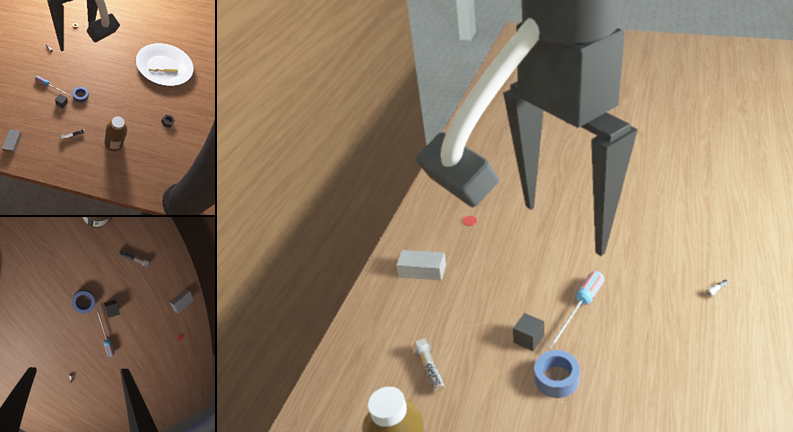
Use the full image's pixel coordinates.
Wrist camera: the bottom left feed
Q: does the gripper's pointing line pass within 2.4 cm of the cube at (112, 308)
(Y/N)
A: N.
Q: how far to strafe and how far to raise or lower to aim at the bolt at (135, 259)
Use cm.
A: 9.9 cm right, 9.7 cm up.
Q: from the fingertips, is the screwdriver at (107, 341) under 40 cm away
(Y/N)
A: Y.
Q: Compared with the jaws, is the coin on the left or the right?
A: Right.
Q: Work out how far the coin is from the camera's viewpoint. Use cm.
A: 35.0 cm.
